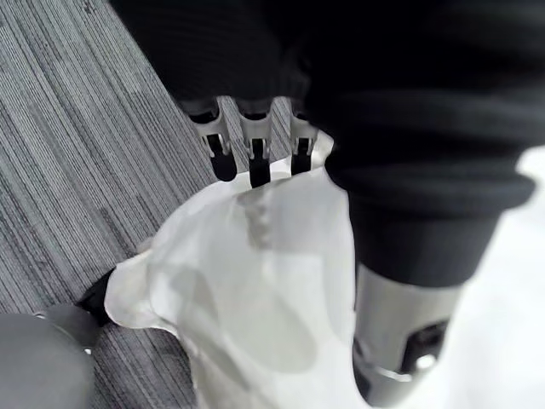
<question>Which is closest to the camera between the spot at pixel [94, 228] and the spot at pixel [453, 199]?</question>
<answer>The spot at pixel [453, 199]</answer>
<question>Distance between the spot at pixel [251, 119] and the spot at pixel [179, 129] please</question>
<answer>54.8 centimetres</answer>
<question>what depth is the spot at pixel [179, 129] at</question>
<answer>60.5 centimetres</answer>
